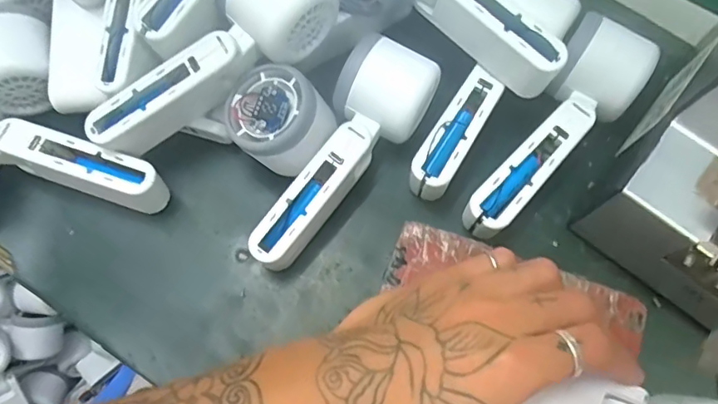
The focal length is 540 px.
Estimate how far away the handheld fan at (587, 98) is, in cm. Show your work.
Endpoints: (620, 24), (484, 239)
Physical size ≈ 16.5 cm
Apparent size = √((620 - 484)² + (239 - 24)²) = 254 px
Depth = focal length · physical size / apparent size = 540 · 16.5 / 254 = 35.1 cm
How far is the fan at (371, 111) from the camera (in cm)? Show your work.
Endpoints: (407, 46), (282, 270)
Physical size ≈ 16.3 cm
Apparent size = √((407 - 282)² + (270 - 46)²) = 257 px
Depth = focal length · physical size / apparent size = 540 · 16.3 / 257 = 34.2 cm
